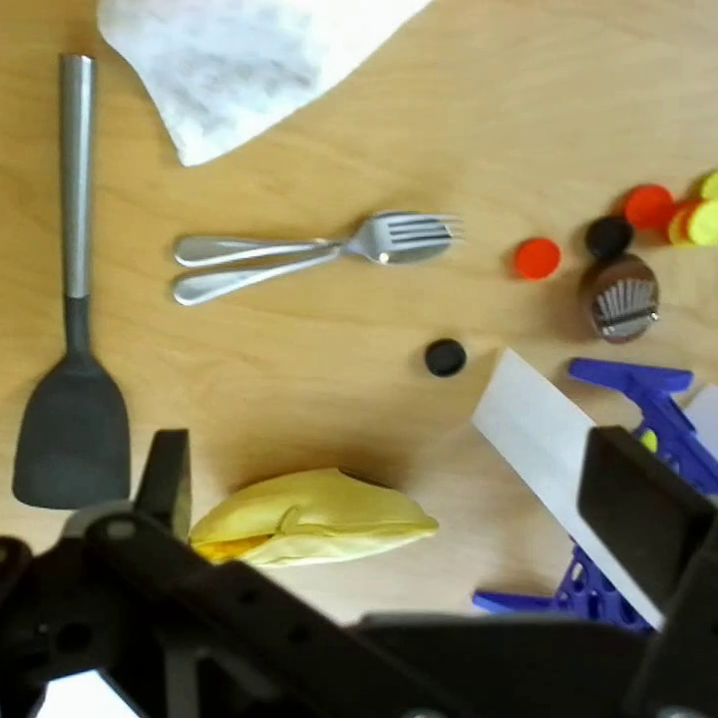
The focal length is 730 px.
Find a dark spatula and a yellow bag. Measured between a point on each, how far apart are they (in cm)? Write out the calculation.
Dark spatula: at (73, 432), depth ≈ 57.2 cm
Yellow bag: at (312, 517), depth ≈ 59.0 cm
Difference across the image ≈ 20.1 cm
Depth difference = 59.0 - 57.2 = 1.8 cm
Distance = sqrt(difference across the image^2 + depth difference^2) = sqrt(20.1^2 + 1.8^2) = 20.2 cm
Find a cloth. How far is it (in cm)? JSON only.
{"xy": [232, 58], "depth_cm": 43.6}
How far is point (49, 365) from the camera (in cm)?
57.0
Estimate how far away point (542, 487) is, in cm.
52.6
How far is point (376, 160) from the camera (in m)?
0.497
